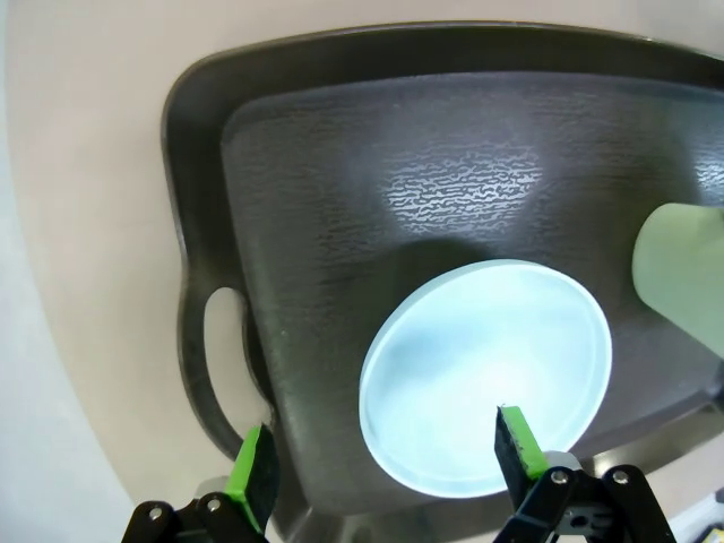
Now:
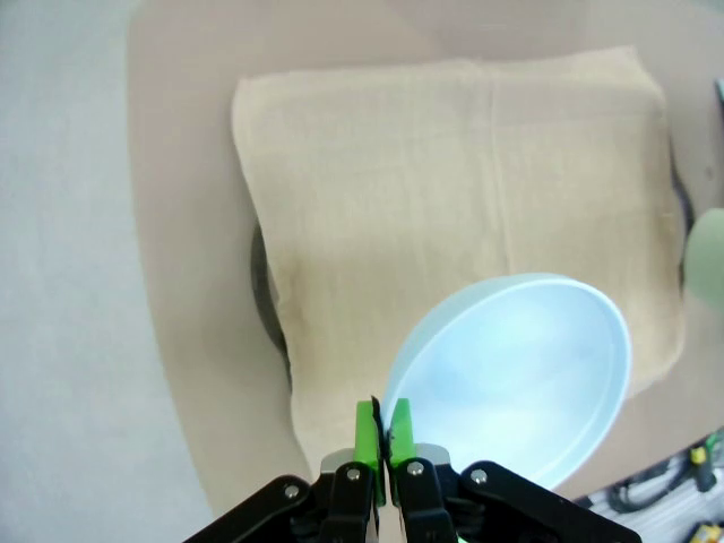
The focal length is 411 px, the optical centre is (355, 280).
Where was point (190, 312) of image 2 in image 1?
[132, 418]
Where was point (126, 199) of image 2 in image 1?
[15, 253]
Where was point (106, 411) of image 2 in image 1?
[57, 510]
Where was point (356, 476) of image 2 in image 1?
on the gripper
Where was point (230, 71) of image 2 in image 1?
[159, 20]
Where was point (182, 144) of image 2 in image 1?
[84, 157]
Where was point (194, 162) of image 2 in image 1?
[103, 188]
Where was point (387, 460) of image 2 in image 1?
on the gripper
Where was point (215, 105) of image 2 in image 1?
[133, 84]
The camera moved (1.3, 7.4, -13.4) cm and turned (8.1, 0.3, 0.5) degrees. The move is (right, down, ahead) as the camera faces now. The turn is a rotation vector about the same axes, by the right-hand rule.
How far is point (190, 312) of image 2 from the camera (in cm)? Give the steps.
In image 1: (132, 418)
Lens distortion: too large to triangulate
Depth ≈ 30.8 cm
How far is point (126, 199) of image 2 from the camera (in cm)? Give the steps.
In image 1: (15, 253)
Lens distortion: too large to triangulate
Depth ≈ 28.7 cm
